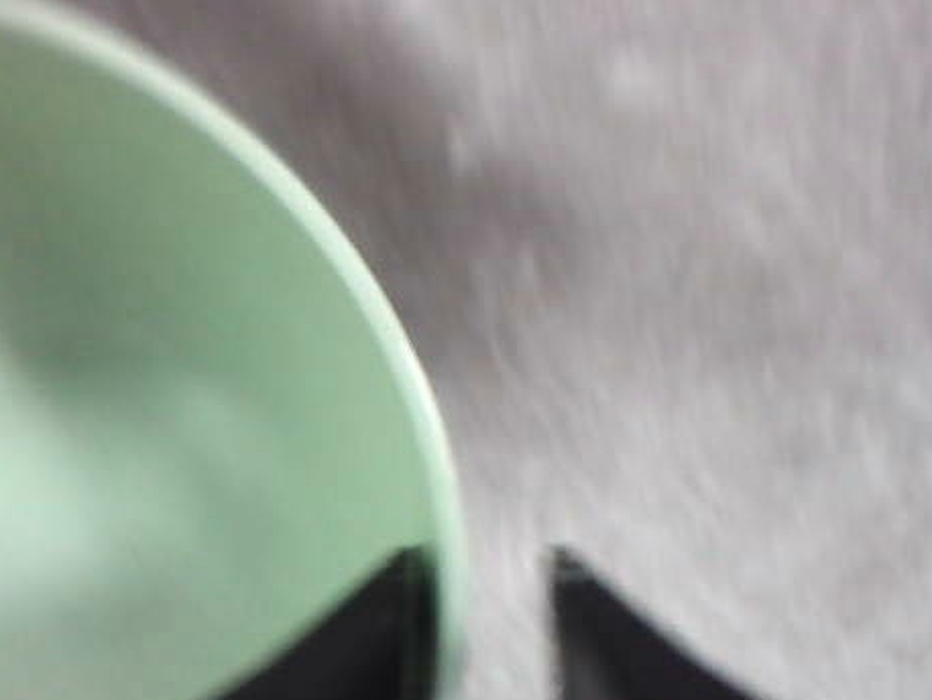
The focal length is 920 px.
- How far is the green bowl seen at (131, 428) from the end effector fingertips? Reply in plain English.
- The fingertips are 8.6cm from the green bowl.
